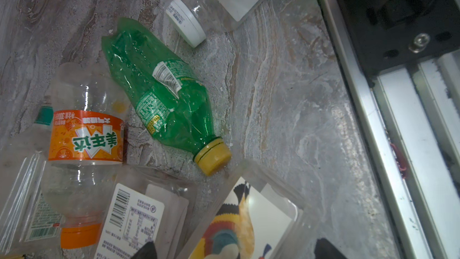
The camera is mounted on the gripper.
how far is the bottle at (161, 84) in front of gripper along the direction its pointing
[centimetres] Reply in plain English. Depth-wise, along the approach, the bottle at (161, 84) lies in front of the fingers by 10.7 cm.
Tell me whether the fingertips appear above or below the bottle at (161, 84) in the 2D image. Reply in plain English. The fingertips appear below the bottle at (161, 84) in the 2D image.
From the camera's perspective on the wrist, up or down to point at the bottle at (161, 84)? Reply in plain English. In the gripper's camera frame, the direction toward the bottle at (161, 84) is up.
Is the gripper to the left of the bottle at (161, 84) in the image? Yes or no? no
